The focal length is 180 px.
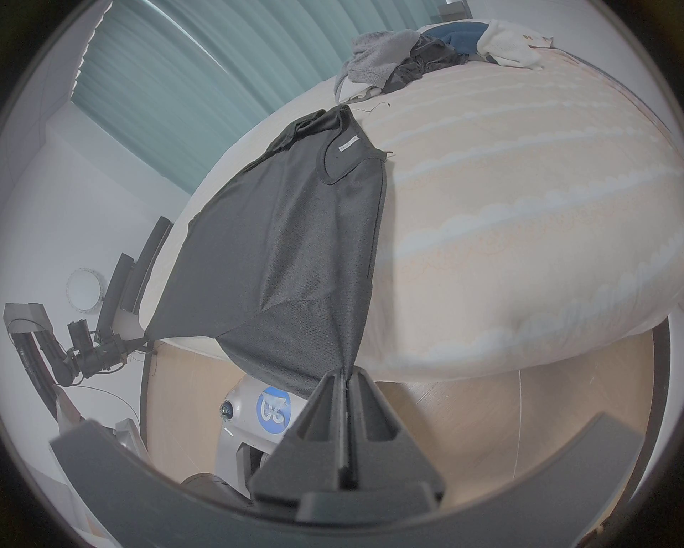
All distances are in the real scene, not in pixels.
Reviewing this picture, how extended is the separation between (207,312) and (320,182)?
22.8 centimetres

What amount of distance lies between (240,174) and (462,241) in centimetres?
52.2

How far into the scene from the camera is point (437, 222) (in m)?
0.12

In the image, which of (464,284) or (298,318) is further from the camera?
(298,318)

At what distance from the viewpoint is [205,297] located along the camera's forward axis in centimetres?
23.8

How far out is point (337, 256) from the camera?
0.14 meters

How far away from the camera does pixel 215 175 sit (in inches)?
30.14

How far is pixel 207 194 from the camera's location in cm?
62.9

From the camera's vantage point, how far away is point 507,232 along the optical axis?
0.299 feet

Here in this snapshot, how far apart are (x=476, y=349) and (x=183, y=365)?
1668 millimetres

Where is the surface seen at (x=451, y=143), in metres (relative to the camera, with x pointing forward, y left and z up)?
(0.145, -0.111, 0.131)

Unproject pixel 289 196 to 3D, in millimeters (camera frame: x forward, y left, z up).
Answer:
(222, 66, 99)

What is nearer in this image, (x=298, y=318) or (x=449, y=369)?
(x=449, y=369)

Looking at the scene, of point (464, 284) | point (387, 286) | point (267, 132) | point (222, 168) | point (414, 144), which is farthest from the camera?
point (222, 168)

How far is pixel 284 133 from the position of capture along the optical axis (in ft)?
1.15

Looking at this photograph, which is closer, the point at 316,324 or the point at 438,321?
the point at 438,321

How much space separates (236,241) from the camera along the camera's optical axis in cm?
25.6

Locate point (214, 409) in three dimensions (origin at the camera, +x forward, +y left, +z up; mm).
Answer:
(709, 662, -705)

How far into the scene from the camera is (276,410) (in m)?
0.29

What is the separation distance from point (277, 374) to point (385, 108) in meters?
0.39

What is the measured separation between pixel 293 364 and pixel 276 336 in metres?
0.03

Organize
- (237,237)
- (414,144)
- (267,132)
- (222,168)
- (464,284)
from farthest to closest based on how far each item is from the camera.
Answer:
(222,168) > (267,132) > (237,237) > (414,144) > (464,284)

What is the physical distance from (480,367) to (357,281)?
96 mm
